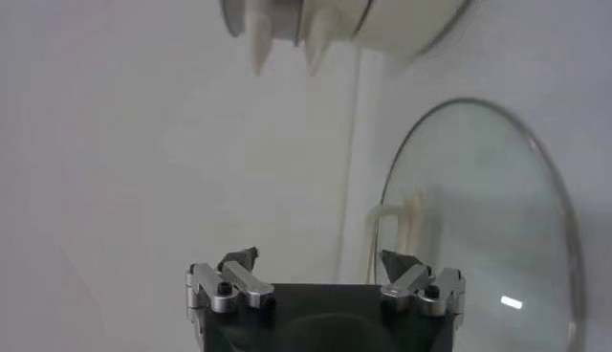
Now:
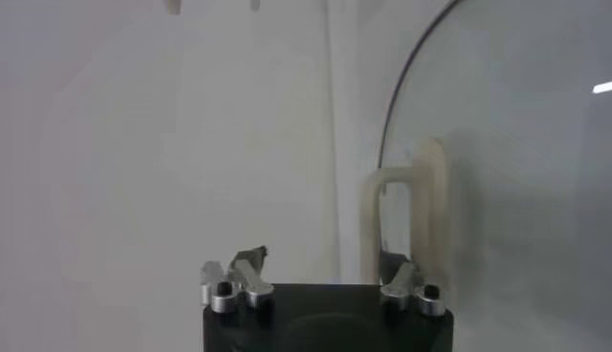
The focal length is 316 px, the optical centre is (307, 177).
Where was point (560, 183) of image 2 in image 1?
[481, 229]
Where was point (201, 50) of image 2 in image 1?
[252, 70]
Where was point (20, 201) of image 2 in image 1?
[93, 172]
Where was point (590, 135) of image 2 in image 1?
[495, 207]
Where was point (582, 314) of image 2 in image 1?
[480, 303]
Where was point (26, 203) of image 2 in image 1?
[97, 175]
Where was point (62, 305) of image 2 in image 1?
[114, 260]
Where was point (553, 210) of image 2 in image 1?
[475, 244]
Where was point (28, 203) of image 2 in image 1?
[98, 175]
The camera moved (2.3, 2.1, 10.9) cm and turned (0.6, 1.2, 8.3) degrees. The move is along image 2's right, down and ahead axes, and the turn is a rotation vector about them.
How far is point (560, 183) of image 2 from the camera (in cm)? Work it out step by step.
In image 1: (481, 229)
Lens distortion: small
Without the rotation = (481, 229) rotated by (-0.6, -1.2, -8.3) degrees = (479, 207)
Parallax in x = 479 − 560 = -81 px
Pixels from centre = 479 − 307 = 172 px
Depth = (focal length × move right − pixels from centre × move ahead) ÷ parallax = (316 × 2.3 − 172 × 10.9) ÷ (-81) = (726.8 − 1874.8) ÷ (-81) = -1148 ÷ (-81) = 14.2 cm
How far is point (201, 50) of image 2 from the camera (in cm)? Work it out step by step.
In image 1: (252, 70)
Lens distortion: small
Without the rotation = (252, 70) rotated by (-0.6, -1.2, -8.3) degrees = (231, 83)
Parallax in y = 83 − 50 = 33 px
Pixels from centre = 83 − 177 = -94 px
Depth = (focal length × move down − pixels from centre × move ahead) ÷ parallax = (316 × 2.1 − (-94) × 10.9) ÷ 33 = (663.6 − (-1024.6)) ÷ 33 = 1688.2 ÷ 33 = 51.2 cm
